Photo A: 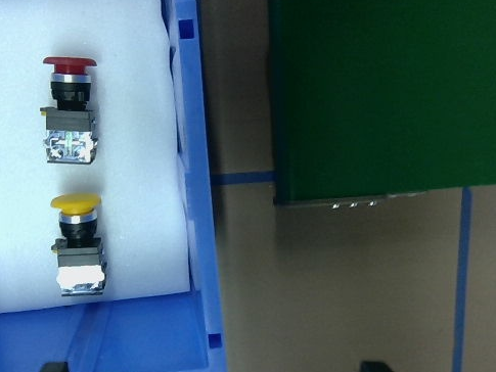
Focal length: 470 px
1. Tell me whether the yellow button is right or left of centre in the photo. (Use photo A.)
Left.
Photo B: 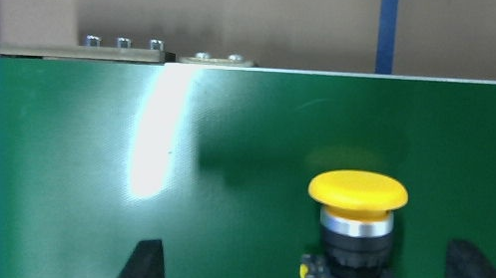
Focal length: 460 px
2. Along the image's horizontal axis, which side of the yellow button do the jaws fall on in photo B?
Left.
